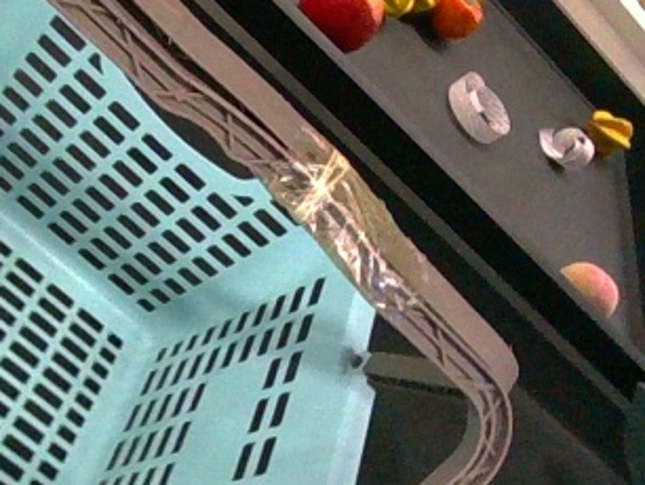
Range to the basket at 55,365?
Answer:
Roughly 541 millimeters.
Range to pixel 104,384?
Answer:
Roughly 564 millimeters.
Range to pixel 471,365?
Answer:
Roughly 319 millimeters.
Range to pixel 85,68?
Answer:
Roughly 490 millimeters.
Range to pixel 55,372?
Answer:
Roughly 540 millimeters.
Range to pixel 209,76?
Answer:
Roughly 259 millimeters.
